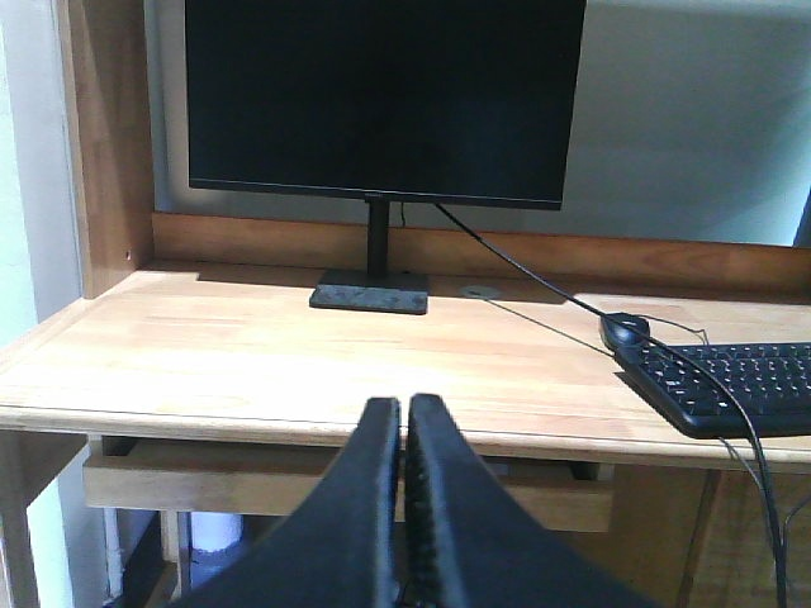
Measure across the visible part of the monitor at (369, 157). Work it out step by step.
Actual size ≈ 52.7 cm
Edge pixels: (189, 157), (565, 157)
Apparent size = 565 - 189 = 376 px
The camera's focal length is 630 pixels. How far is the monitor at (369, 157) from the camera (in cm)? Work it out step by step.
Depth = focal length * actual size / apparent size = 630 * 52.7 / 376 = 88.3 cm
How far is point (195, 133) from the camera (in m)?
0.88
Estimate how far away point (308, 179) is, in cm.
91.3
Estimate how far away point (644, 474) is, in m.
0.68
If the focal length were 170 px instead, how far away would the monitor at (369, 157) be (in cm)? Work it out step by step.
Depth = focal length * actual size / apparent size = 170 * 52.7 / 376 = 23.8 cm
